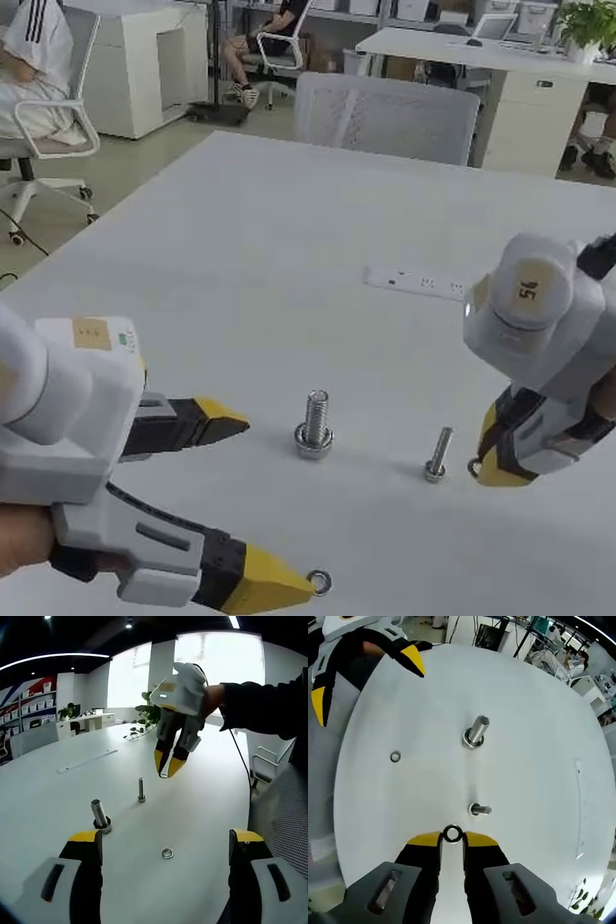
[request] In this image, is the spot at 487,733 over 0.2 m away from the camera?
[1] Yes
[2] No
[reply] [1] Yes
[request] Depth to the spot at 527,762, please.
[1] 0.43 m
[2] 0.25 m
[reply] [2] 0.25 m
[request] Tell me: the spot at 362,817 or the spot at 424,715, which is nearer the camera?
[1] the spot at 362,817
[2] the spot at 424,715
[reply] [1] the spot at 362,817
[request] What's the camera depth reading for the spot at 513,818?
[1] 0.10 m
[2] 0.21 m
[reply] [2] 0.21 m
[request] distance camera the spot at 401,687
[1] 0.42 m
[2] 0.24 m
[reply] [2] 0.24 m
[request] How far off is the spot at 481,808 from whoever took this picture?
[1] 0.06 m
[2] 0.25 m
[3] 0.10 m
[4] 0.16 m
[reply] [4] 0.16 m
